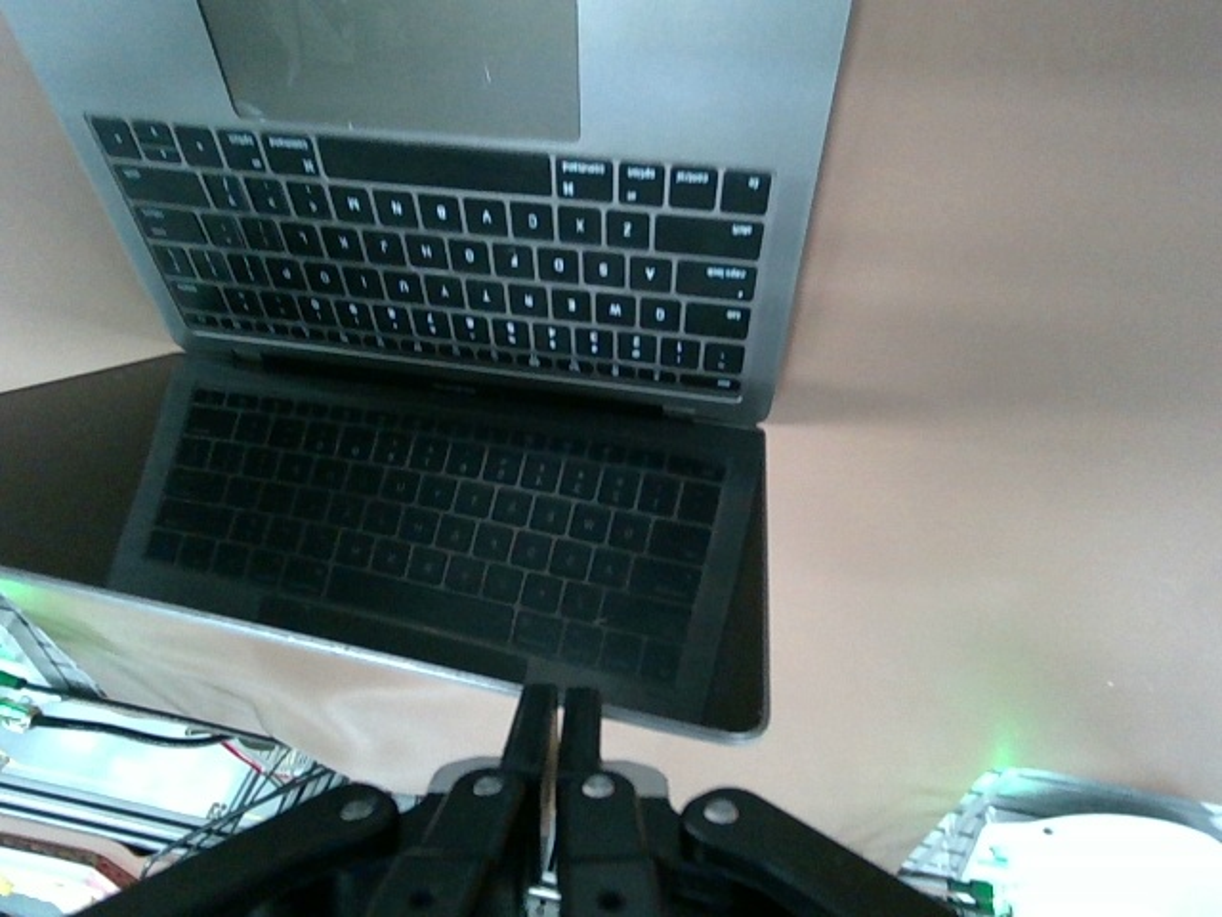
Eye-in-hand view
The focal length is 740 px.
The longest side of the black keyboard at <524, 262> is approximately 27.1 cm.
